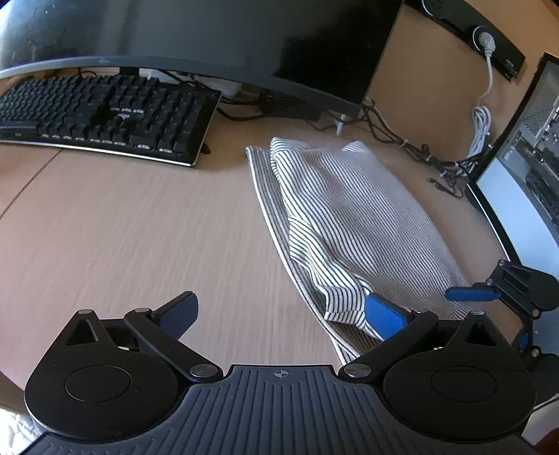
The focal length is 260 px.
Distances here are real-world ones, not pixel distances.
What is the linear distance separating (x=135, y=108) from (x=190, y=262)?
20.9cm

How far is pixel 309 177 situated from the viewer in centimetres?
26.8

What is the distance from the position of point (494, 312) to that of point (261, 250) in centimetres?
32.8

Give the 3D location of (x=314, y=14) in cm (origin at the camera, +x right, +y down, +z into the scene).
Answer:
(2.9, -23.6, 21.0)

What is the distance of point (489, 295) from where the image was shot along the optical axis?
197 mm

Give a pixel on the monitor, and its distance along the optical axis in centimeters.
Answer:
[210,39], 22.9 centimeters

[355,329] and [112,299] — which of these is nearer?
[112,299]

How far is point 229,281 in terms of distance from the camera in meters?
0.198

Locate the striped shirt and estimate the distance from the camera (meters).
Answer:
(353,224), 0.250 meters

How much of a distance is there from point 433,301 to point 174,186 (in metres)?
0.288

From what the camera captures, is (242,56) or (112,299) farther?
(242,56)

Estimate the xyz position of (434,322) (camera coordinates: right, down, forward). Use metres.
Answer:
(0.054, 0.034, 0.081)

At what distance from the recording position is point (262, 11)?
0.210 meters

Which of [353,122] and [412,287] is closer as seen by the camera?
[412,287]

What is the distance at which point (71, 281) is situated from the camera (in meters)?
0.149

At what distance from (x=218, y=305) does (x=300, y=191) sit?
0.136 metres

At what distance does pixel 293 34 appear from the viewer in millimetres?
228

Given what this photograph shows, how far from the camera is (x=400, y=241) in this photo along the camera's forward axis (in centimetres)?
25.7

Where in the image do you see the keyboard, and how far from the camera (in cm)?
(101, 116), 23.1 cm

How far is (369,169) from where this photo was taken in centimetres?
30.8

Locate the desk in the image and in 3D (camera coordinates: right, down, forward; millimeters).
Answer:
(140, 228), at (-130, -3, 203)
